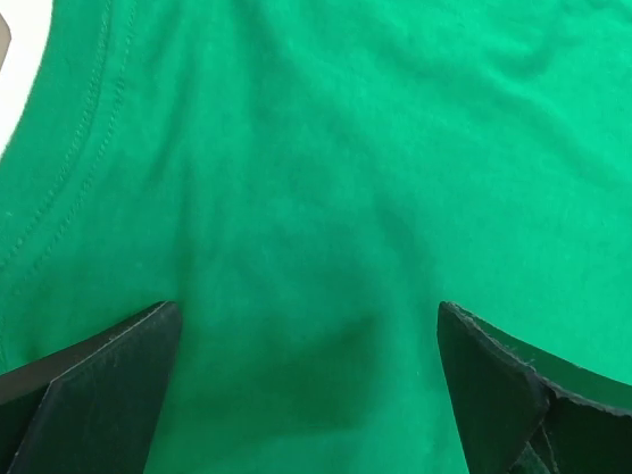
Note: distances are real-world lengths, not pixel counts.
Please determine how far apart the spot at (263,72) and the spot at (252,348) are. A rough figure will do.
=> Close to 4in.
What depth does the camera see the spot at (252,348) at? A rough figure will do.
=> 6in.
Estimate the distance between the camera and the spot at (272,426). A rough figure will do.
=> The depth is 6in.
